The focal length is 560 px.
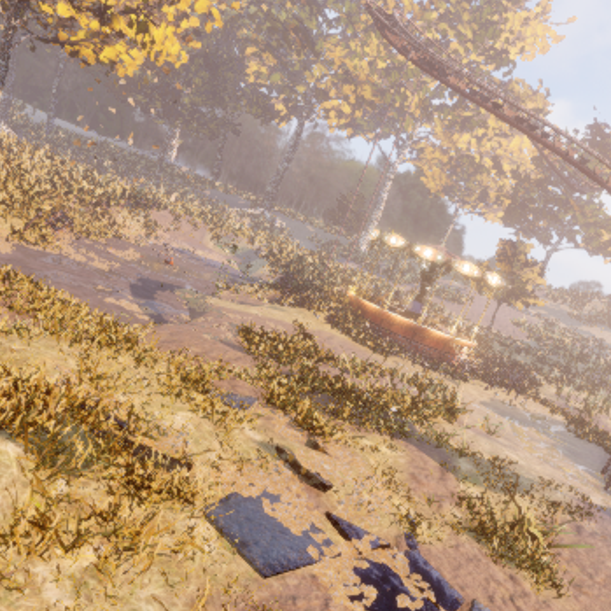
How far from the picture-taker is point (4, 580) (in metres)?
4.74

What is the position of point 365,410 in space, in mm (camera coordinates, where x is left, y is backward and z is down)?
(-1474, -13725, 2651)

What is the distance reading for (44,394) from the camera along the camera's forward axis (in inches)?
275

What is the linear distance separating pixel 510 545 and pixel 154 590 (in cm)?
661

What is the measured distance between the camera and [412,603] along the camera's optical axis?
21.8 ft

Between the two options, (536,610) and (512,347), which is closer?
(536,610)

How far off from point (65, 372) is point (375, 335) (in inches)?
774

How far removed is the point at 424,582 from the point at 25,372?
640cm

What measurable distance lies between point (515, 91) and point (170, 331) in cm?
6222

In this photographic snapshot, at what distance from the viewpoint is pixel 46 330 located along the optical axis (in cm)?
969

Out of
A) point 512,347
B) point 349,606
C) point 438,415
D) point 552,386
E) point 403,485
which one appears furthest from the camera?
point 512,347

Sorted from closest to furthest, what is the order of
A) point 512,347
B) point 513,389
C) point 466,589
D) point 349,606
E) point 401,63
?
point 349,606 < point 466,589 < point 513,389 < point 512,347 < point 401,63

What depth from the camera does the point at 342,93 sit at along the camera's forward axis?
65.0 meters

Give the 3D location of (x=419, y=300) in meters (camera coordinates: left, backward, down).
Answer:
(-6.53, -32.41, -0.17)

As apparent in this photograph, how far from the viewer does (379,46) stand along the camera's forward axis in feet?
206

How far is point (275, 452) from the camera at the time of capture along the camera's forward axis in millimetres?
9414

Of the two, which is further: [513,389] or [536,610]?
[513,389]

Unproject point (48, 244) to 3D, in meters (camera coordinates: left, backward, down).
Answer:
(9.77, -21.43, -2.23)

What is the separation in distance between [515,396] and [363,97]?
4520 centimetres

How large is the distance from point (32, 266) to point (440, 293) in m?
42.7

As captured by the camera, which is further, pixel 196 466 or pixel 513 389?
pixel 513 389

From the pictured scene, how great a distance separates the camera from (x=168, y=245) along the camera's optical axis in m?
36.8

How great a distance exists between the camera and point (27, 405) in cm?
718
